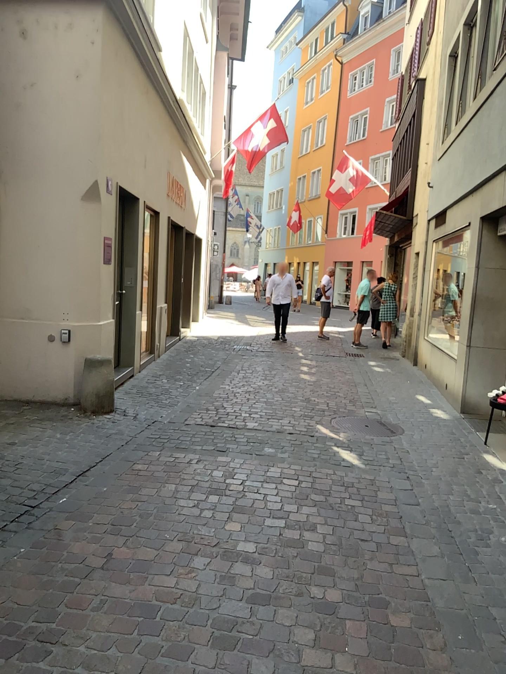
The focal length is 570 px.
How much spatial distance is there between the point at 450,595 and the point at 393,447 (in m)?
2.27

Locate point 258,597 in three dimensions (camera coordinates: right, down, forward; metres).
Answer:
(0.02, 1.16, 2.49)

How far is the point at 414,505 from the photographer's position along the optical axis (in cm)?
370

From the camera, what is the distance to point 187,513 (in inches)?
131

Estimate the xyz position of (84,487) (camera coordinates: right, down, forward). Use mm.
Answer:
(-1088, 975, 3621)

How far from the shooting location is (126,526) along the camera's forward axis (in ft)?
10.2

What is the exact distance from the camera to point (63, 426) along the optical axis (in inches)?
192

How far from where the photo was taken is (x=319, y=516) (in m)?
3.43

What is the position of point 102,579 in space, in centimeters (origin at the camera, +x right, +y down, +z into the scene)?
(-68, 110, 255)

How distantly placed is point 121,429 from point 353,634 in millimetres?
3124

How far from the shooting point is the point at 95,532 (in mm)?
3014

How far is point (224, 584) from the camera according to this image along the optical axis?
257 cm

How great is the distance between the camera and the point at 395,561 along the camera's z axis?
294 cm

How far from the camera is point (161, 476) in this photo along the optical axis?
3.90 m

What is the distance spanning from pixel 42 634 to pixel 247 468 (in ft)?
7.12
